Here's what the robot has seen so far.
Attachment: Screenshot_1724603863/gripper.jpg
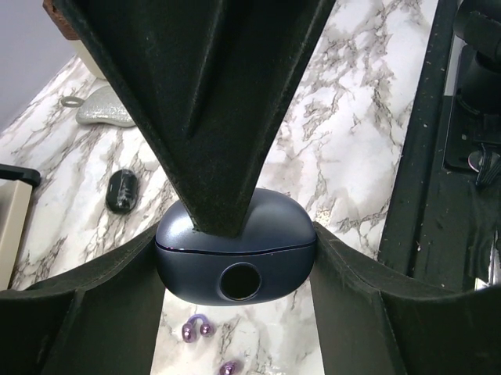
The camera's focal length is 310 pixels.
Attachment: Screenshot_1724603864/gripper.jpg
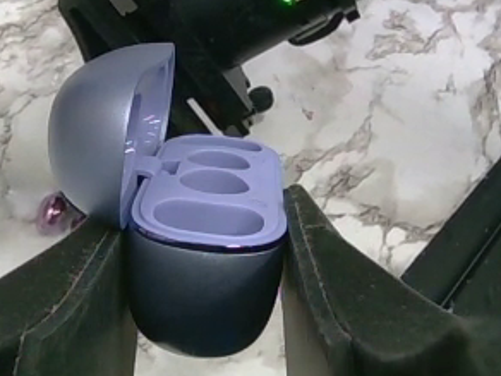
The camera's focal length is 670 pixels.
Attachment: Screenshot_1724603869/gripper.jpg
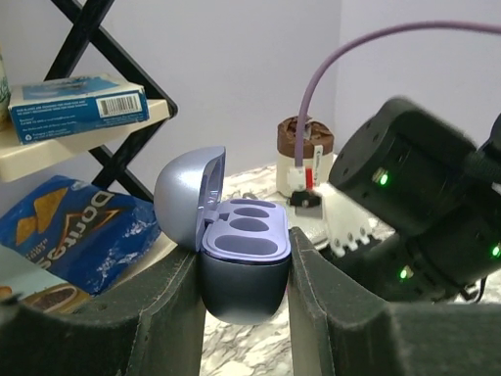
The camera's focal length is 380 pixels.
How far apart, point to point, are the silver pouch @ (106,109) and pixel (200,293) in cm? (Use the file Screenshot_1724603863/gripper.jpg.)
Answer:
About 49.1 cm.
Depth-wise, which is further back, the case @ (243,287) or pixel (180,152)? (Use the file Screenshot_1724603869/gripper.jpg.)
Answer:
pixel (180,152)
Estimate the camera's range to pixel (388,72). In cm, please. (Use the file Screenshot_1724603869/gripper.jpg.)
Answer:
It's roughly 83.5 cm from the lens.
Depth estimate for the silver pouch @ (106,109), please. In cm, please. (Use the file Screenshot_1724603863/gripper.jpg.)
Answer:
It's 50.9 cm away.
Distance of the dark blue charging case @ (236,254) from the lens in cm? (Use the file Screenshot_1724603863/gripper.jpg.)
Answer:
That's 10.8 cm.
